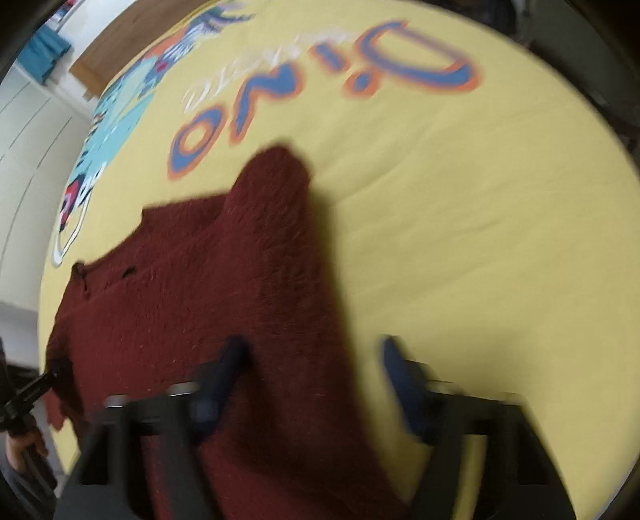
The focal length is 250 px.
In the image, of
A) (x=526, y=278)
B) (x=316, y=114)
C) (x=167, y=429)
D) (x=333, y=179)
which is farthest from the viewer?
(x=316, y=114)

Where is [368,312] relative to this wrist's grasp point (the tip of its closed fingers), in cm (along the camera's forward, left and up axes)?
(0.1, -2.7, 1.6)

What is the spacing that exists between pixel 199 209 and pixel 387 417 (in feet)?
0.61

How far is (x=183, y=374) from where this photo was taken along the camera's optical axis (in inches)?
5.44

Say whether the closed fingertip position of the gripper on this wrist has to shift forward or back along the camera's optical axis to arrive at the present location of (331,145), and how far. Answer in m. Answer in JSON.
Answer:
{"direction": "forward", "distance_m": 0.033}

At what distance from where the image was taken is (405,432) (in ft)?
0.35

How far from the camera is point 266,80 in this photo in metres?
0.22

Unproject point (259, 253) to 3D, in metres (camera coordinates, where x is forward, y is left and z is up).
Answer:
(0.120, 0.028, 0.010)

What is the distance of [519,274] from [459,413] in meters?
0.10

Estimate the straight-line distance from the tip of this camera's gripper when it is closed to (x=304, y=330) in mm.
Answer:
18

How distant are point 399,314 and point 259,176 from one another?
106 millimetres

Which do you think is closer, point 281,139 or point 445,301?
point 445,301

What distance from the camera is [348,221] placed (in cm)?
14.6

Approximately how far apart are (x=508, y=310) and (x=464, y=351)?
36 millimetres

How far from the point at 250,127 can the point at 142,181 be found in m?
0.17

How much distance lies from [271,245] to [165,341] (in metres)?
0.11

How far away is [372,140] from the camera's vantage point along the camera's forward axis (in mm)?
153

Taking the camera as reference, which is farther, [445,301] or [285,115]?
[285,115]

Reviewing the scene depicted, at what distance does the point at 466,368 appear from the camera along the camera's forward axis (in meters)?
0.11

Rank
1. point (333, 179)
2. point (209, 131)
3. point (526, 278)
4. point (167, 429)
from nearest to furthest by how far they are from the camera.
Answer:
point (167, 429)
point (526, 278)
point (333, 179)
point (209, 131)

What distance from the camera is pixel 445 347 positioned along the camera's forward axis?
0.373ft

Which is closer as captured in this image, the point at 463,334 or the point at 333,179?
the point at 463,334

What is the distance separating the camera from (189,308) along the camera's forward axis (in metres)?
0.15

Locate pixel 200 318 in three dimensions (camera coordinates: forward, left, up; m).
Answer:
(0.143, 0.073, -0.028)

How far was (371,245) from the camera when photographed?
0.455ft

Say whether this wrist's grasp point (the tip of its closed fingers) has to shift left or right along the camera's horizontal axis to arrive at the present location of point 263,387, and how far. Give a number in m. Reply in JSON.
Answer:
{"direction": "left", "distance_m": 0.028}

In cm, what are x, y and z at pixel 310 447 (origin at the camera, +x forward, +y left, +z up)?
(10.1, 0.3, -8.7)
